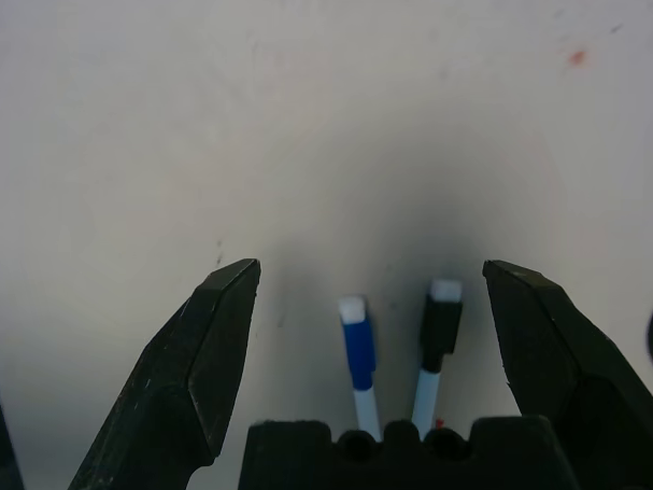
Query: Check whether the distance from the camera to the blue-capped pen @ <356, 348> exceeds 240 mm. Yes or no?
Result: no
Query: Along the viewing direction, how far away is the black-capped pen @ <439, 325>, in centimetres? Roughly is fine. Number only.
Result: 18
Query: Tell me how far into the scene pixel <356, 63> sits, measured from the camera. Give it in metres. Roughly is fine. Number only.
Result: 0.16
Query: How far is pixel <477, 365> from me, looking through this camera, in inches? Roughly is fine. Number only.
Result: 8
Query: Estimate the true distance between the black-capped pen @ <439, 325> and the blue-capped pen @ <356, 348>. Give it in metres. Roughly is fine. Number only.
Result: 0.04
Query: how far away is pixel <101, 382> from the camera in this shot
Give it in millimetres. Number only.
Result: 181
